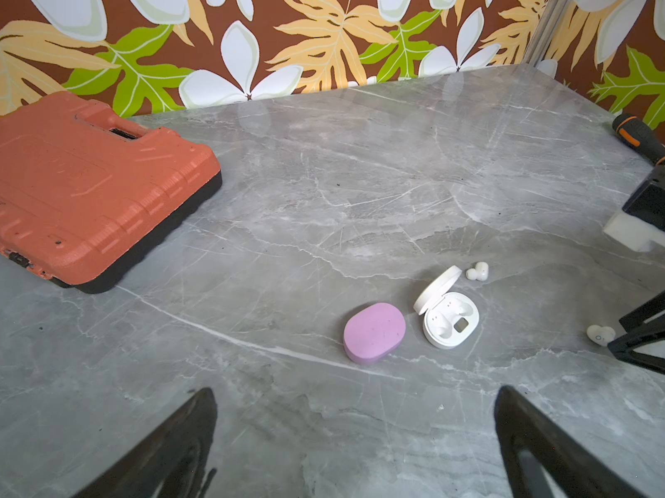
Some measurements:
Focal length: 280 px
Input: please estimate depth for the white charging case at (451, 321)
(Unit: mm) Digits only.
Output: 259
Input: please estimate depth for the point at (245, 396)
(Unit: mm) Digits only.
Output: 243
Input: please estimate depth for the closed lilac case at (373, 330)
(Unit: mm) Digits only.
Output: 247
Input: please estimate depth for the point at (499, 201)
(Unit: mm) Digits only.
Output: 380
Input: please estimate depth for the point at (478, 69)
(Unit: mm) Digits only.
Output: 641
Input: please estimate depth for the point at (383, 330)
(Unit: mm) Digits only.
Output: 247
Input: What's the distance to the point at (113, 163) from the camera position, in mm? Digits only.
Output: 327
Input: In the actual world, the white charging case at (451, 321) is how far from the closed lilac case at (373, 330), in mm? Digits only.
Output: 78
